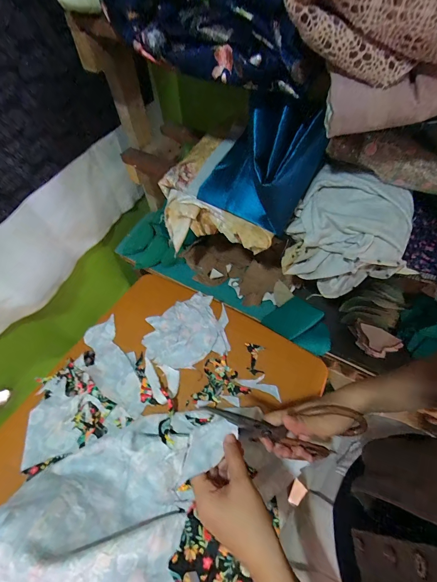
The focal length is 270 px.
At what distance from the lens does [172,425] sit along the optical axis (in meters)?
0.483

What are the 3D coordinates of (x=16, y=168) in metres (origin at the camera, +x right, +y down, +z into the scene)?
(-0.404, -0.245, 0.550)

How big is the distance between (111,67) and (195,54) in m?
0.335

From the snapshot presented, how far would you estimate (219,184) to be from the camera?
1.670ft

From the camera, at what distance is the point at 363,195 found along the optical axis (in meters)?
0.442

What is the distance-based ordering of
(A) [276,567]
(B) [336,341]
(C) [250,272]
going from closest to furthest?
(A) [276,567] → (B) [336,341] → (C) [250,272]

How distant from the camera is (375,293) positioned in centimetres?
66.2

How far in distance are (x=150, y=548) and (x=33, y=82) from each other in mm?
801

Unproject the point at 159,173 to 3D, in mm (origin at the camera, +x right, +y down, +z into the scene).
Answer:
(-149, -299, 698)

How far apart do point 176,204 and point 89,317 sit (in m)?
0.570

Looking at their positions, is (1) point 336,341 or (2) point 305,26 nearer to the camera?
(2) point 305,26

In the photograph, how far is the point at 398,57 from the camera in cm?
28.0

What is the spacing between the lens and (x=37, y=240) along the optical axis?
2.153 ft

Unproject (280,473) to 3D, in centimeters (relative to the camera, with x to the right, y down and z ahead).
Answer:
(9.6, 28.4, 42.9)

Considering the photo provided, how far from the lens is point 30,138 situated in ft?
1.802

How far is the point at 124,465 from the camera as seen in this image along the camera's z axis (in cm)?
44.5

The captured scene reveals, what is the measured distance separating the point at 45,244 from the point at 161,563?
0.676m

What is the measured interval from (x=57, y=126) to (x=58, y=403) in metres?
0.569

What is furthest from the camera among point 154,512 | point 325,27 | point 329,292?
point 329,292

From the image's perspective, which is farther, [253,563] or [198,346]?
[198,346]

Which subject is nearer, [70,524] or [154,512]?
[70,524]

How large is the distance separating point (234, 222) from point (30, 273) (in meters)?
0.510

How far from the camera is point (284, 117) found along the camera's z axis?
0.406m
